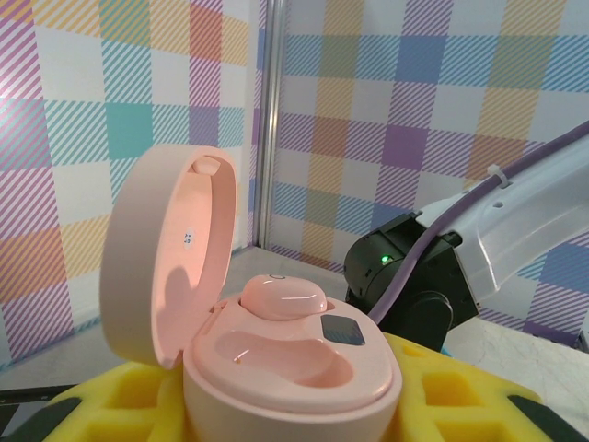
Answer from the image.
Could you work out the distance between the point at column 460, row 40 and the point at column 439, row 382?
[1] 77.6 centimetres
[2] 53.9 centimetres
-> 1
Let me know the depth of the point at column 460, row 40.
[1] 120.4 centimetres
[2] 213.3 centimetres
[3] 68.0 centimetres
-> 3
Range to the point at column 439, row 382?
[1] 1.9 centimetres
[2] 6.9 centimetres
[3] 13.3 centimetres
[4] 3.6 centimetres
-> 2
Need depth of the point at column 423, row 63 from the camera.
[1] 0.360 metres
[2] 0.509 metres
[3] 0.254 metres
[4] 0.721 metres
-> 4
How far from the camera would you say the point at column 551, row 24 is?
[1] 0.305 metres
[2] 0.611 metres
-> 2
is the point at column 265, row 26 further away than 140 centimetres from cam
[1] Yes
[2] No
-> 2
